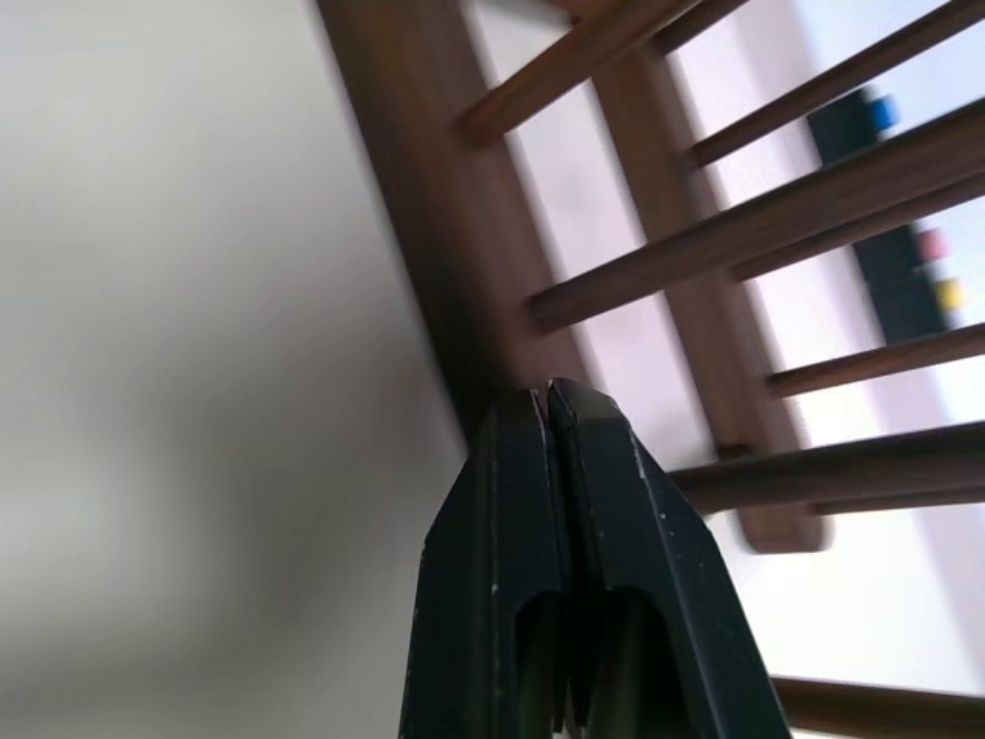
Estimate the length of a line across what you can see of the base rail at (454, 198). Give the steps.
Actual span ≈ 2.6 cm
Edges: (390, 220), (517, 177)
Apparent span = √((517 − 390)² + (220 − 177)²) = 134 px
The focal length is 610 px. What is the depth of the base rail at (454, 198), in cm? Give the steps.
Depth = focal length × actual span / apparent span = 610 × 2.6 / 134 = 11.8 cm
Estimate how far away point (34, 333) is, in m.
0.08
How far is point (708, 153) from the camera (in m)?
0.18
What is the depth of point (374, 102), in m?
0.12
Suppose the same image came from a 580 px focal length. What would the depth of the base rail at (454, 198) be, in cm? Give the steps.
Depth = focal length × actual span / apparent span = 580 × 2.6 / 134 = 11.3 cm
